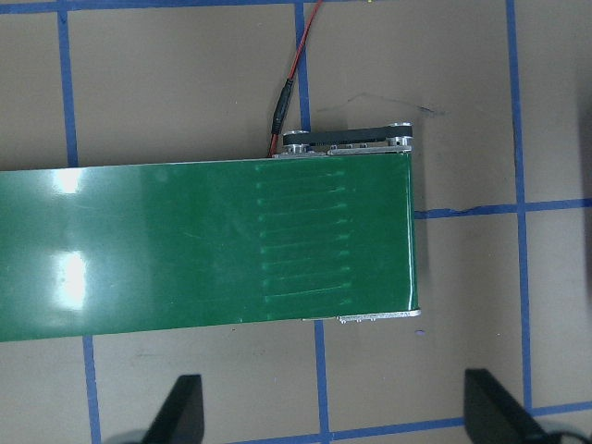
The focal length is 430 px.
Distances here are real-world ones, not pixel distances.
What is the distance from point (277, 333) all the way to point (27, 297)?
0.241 metres

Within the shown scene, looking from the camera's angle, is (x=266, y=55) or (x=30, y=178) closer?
(x=30, y=178)

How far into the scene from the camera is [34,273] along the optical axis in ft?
1.248

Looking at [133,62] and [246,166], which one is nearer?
[246,166]

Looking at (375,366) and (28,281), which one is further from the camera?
(375,366)

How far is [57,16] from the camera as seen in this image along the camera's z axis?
431 millimetres

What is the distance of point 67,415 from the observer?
450 millimetres

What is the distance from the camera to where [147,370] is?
0.455 metres

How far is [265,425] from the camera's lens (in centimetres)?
47.0

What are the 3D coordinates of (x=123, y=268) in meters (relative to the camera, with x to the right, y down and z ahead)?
(-0.160, 0.043, 0.387)

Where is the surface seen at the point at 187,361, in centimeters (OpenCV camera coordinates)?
(-12.1, 15.0, 45.9)

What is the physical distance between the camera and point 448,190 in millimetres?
477

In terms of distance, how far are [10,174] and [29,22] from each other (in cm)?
16.9

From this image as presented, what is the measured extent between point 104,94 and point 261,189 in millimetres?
199

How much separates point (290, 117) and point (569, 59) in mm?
325

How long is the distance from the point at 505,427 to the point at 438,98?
41.5 centimetres

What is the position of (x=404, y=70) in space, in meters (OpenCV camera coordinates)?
(0.114, -0.164, 0.466)

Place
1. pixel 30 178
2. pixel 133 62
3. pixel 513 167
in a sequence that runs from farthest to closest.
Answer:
pixel 513 167, pixel 133 62, pixel 30 178

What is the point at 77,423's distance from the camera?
451 mm

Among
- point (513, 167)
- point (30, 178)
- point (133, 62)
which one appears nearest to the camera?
point (30, 178)

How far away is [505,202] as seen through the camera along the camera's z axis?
0.484 metres

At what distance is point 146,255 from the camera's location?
0.388 m

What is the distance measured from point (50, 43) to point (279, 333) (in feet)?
1.253
